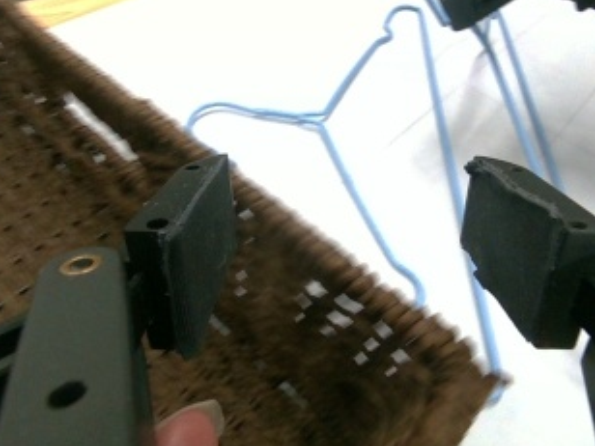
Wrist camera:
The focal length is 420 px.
farther from camera: the spot at <543, 292> or the spot at <313, 138>?
Answer: spot at <313, 138>
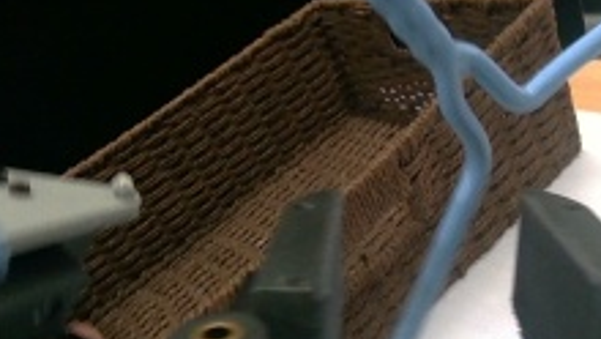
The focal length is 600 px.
farther from camera: the spot at <105, 105> or the spot at <389, 192>?
Answer: spot at <105, 105>
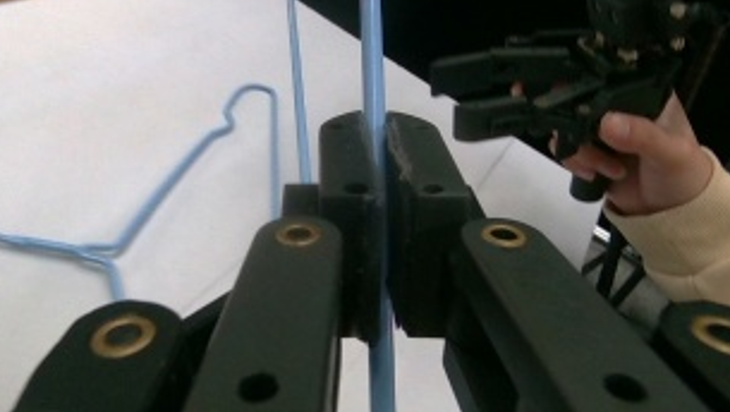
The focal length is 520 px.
farther from camera: the spot at <511, 140> or the spot at <434, 10>?
Answer: spot at <434, 10>
